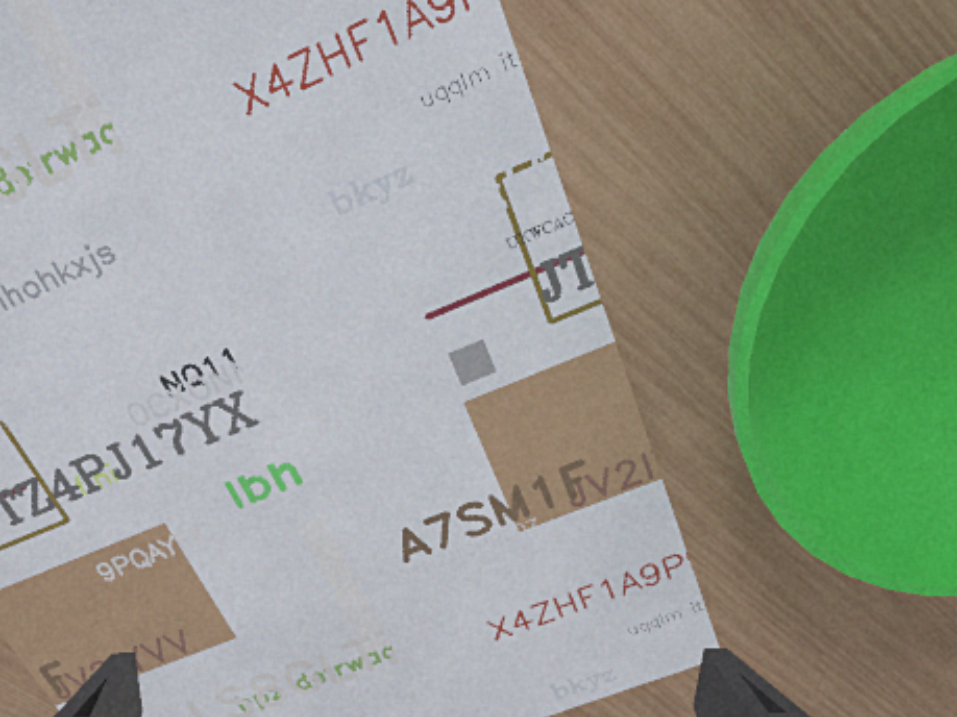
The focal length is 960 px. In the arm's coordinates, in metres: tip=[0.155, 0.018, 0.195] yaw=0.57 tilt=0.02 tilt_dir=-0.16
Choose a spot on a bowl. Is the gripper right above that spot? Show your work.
Bowl: at (895, 338)
Where the gripper would land: (378, 347)
Error right in the picture: about 0.142 m
Error up in the picture: about 0.003 m
Picture right, in the arm's axes = (cos(yaw), sin(yaw)) = (cos(0.57), sin(0.57)) = (0.842, 0.540)
Picture up, in the arm's axes = (-sin(yaw), cos(yaw)) = (-0.540, 0.842)
Move = error right * picture right + error up * picture up = 0.142 * (0.842, 0.540) + 0.003 * (-0.540, 0.842) = (0.118, 0.079) m
Target = tip + move = (0.155, 0.018) + (0.118, 0.079) = (0.273, 0.097) m
Length of the move = sqrt(0.118^2 + 0.079^2) = 0.142 m
Lined up (within 0.02 m)? 0.142 >= 0.02, so no
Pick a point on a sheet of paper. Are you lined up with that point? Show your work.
Sheet of paper: at (201, 330)
Where the gripper would land: (378, 347)
Error right in the picture: about -0.048 m
Error up in the picture: about 0.006 m
Picture right, in the arm's axes = (cos(yaw), sin(yaw)) = (cos(0.57), sin(0.57)) = (0.842, 0.540)
Picture up, in the arm's axes = (-sin(yaw), cos(yaw)) = (-0.540, 0.842)
Move = error right * picture right + error up * picture up = -0.048 * (0.842, 0.540) + 0.006 * (-0.540, 0.842) = (-0.044, -0.021) m
Target = tip + move = (0.155, 0.018) + (-0.044, -0.021) = (0.111, -0.003) m
Length of the move = sqrt((-0.044)^2 + (-0.021)^2) = 0.049 m
Lined up (within 0.02 m)? 0.049 >= 0.02, so no
